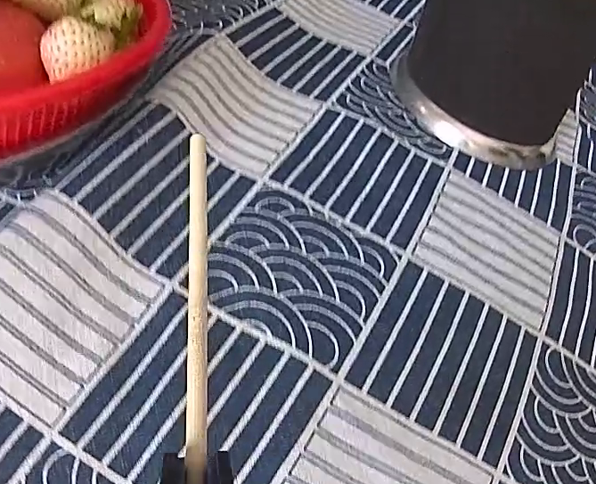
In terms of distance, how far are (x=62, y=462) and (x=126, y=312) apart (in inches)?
2.50

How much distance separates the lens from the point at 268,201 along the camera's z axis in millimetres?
253

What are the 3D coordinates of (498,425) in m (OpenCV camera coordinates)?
(0.085, 0.071, 0.207)

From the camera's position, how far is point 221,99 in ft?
0.925

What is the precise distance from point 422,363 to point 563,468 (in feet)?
0.261

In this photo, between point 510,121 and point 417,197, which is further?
point 510,121

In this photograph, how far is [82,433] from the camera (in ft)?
0.558

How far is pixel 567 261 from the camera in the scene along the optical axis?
0.900 feet

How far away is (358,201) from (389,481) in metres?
0.132

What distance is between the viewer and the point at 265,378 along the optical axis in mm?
199

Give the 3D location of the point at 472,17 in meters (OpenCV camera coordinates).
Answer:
(0.096, -0.121, 0.267)

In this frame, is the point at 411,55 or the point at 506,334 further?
the point at 411,55

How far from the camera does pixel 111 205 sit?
0.218m

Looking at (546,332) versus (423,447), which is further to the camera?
(546,332)

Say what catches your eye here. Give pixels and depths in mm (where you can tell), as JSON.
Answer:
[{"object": "patterned tablecloth", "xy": [371, 325], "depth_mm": 222}, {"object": "pale wooden chopstick", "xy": [197, 290]}]

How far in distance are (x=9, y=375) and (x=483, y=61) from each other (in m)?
0.274

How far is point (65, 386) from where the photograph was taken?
179 millimetres

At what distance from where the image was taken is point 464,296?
24.3 centimetres
